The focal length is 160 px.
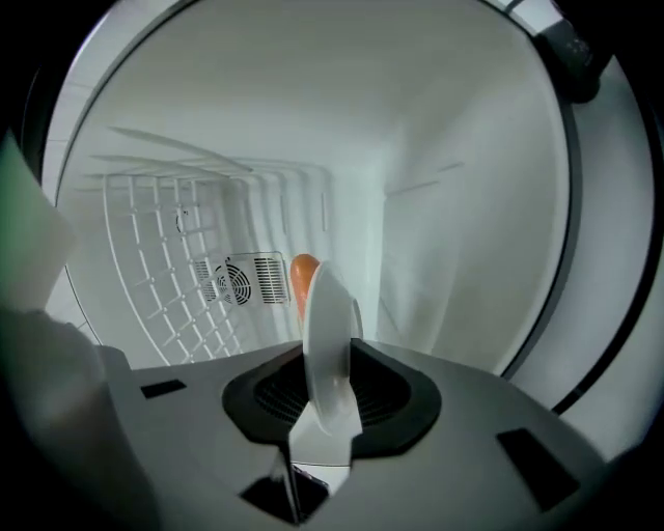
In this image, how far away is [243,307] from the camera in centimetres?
27.8

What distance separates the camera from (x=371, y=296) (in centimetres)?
26.5

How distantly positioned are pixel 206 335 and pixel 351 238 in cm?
40.5

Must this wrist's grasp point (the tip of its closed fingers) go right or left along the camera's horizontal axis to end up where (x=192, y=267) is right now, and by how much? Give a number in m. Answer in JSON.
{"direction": "left", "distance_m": 0.180}

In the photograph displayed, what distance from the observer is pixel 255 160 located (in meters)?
0.147

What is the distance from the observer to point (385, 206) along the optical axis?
0.195m

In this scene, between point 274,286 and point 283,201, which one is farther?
point 274,286

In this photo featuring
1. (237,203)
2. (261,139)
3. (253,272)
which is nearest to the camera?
(261,139)

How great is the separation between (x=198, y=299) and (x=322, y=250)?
11.61 inches

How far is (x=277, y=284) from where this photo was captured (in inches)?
10.55

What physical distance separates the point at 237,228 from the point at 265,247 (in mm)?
58

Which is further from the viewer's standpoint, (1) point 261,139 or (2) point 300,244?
(2) point 300,244

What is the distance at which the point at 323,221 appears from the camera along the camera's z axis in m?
0.231

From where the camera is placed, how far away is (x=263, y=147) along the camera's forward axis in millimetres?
121

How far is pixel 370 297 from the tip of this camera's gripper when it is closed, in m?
0.175

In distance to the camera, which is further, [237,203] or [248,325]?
[248,325]

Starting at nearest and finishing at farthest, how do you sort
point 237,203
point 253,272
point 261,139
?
point 261,139 < point 237,203 < point 253,272

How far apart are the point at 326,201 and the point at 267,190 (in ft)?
0.304

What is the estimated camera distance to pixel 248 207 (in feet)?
0.730

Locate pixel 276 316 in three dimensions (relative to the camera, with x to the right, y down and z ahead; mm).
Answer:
(-114, 106, 290)

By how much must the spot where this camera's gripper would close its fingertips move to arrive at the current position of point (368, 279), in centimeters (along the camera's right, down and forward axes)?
(6.5, -2.6, 15.1)

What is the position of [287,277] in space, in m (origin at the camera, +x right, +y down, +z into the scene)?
(-0.080, 0.024, 0.263)

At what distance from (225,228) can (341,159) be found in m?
0.214

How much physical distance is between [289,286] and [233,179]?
0.649ft

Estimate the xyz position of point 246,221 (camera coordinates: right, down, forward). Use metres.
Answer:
(-0.142, -0.068, 0.230)

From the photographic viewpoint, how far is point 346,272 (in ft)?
0.843

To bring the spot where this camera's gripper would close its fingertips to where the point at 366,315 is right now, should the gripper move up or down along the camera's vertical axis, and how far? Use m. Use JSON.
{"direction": "down", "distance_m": 0.044}
